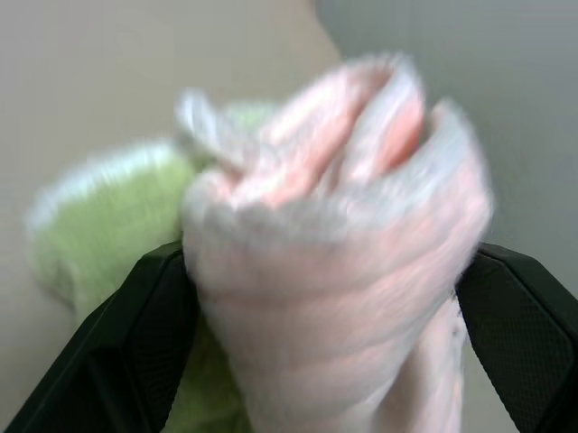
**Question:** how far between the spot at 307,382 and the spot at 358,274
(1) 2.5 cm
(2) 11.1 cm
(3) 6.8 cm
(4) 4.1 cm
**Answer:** 1

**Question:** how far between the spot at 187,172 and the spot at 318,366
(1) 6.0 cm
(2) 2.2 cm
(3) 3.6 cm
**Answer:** 1

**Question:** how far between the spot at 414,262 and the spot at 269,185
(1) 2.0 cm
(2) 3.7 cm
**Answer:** 2

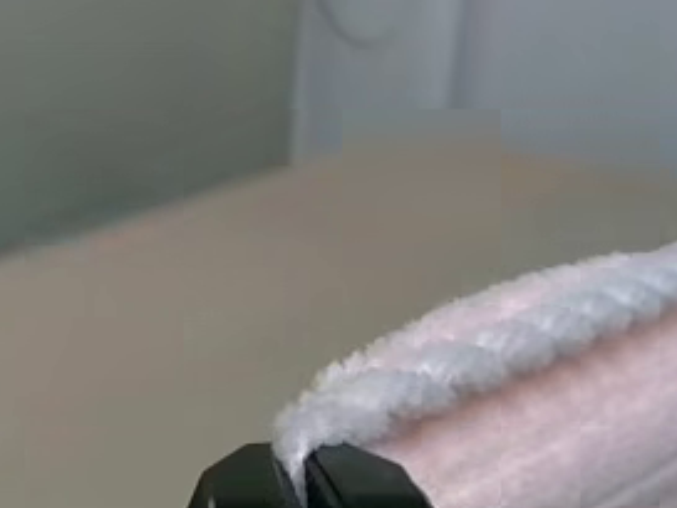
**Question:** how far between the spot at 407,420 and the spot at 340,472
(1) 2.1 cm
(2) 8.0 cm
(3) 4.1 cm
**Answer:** 1

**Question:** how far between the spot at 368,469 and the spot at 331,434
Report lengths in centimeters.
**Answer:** 0.8 cm

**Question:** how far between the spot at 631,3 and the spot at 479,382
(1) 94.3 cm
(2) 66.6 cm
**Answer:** 1

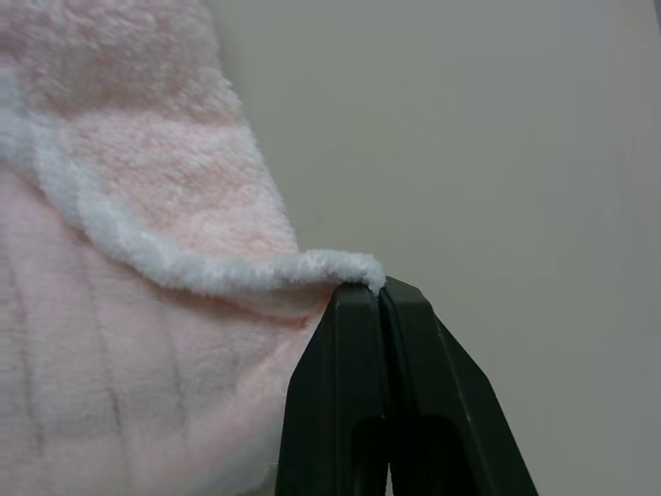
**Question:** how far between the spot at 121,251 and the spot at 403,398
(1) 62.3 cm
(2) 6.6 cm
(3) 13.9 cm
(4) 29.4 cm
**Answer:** 2

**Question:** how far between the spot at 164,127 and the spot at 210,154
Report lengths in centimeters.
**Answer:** 1.2 cm

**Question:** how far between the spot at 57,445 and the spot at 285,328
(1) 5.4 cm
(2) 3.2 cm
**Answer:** 1

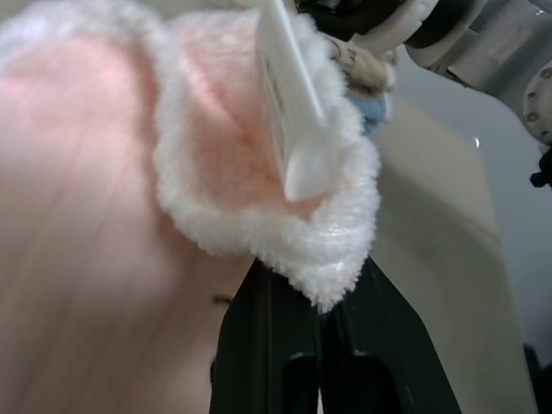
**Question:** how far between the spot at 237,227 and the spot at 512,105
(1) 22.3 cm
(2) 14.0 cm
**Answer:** 1

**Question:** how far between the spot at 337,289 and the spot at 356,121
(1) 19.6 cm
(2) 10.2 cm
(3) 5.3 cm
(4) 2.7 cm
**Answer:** 4

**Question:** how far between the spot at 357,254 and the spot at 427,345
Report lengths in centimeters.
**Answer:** 1.7 cm

